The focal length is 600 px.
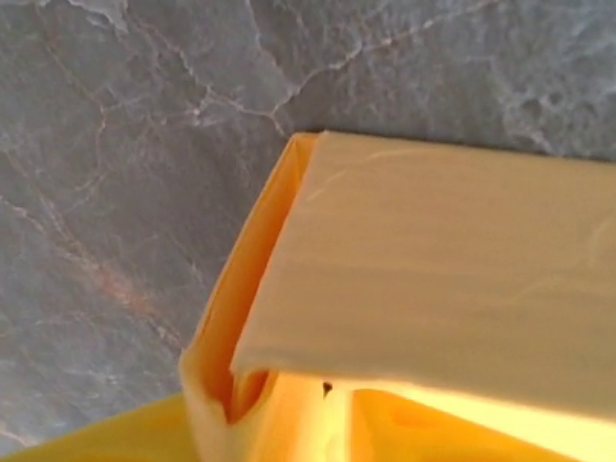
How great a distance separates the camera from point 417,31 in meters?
0.07

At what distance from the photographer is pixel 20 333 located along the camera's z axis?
0.14 meters

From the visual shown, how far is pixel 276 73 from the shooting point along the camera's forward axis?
0.08m

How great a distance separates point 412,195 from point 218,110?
0.03 meters

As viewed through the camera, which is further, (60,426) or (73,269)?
(60,426)

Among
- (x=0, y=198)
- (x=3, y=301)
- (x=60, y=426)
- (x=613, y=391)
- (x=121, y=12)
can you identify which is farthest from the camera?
(x=60, y=426)

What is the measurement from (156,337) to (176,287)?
2.1cm

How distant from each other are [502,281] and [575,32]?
2.8 centimetres

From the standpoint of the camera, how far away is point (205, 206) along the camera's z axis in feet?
0.32

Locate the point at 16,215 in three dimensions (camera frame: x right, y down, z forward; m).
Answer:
(-0.056, -0.003, 0.112)

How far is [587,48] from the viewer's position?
6.6 cm

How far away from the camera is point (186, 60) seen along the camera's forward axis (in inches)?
3.08

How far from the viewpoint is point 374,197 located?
67 millimetres

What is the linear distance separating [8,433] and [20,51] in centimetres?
16.0

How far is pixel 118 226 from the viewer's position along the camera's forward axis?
0.11 m

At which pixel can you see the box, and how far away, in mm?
[513,269], 61 mm

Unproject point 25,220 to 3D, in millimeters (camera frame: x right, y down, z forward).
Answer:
(-54, -2, 112)

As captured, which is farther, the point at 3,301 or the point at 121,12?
the point at 3,301
